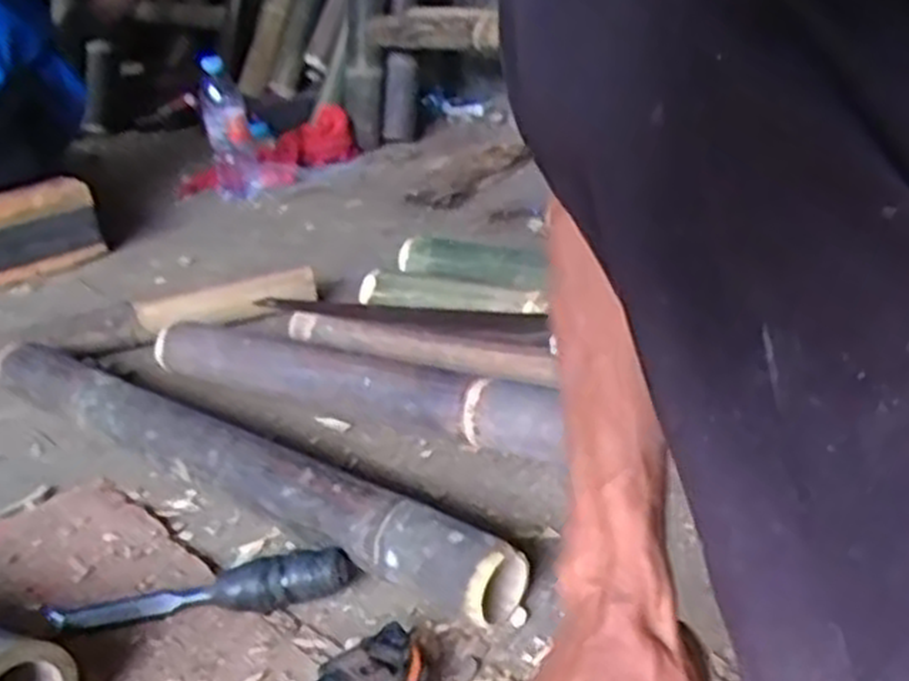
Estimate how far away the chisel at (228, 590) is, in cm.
66.1
